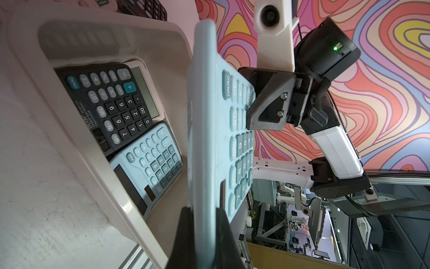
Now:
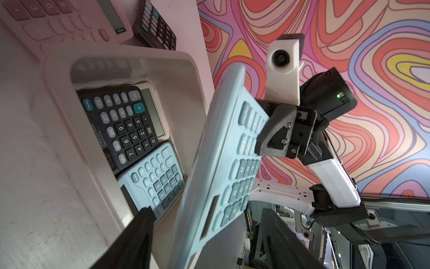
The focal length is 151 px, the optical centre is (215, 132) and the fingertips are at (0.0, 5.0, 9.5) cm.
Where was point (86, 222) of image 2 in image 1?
[85, 201]
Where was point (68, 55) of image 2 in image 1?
[35, 18]
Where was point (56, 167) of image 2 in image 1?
[48, 148]
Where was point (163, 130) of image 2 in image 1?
[158, 110]
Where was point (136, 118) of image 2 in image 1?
[127, 98]
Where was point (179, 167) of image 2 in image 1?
[176, 148]
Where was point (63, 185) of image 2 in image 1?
[57, 165]
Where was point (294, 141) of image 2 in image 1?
[290, 112]
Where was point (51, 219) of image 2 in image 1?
[49, 198]
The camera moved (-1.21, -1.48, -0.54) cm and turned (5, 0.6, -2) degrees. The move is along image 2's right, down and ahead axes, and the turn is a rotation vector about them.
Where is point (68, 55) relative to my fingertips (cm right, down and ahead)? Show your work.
Same point in image 1: (35, 18)
Lens distortion: small
With the camera's turn undone = (35, 18) rotated by (-5, -0.6, 2) degrees = (46, 30)
Disparity in y = 30 - 55 = -25 px
Pixels from centre = 30 - 132 = -102 px
Depth = (focal length × move down - pixels from centre × move ahead) / disparity = (151 × (-1.48) - (-102) × (-0.54)) / (-25) = (-223.48 - 55.08) / (-25) = -278.56 / (-25) = 11.1 cm
Right of the camera ≈ -10.9 cm
Down from the camera ≈ -5.3 cm
From the fingertips = (right, down, depth) - fingertips = (-10.9, -5.3, 11.1) - (0.0, 5.0, 9.5) = (-10.9, -10.3, 1.6) cm
Between the fingers? no
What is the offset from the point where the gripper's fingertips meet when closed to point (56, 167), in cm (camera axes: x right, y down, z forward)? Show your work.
Same point in image 1: (48, 148)
Lens distortion: small
With the camera's turn undone = (48, 148) rotated by (-5, -0.6, 2) degrees = (42, 156)
Disparity in x = 42 - 56 = -14 px
Pixels from centre = 42 - 215 = -173 px
Depth = (focal length × move right - pixels from centre × move ahead) / disparity = (151 × (-1.21) - (-173) × (-0.54)) / (-14) = (-182.71 - 93.42) / (-14) = -276.13 / (-14) = 19.7 cm
Right of the camera ≈ -20.9 cm
Down from the camera ≈ 4.3 cm
From the fingertips = (right, down, depth) - fingertips = (-20.9, 4.3, 19.7) - (0.0, 5.0, 9.5) = (-20.9, -0.7, 10.2) cm
Between the fingers? no
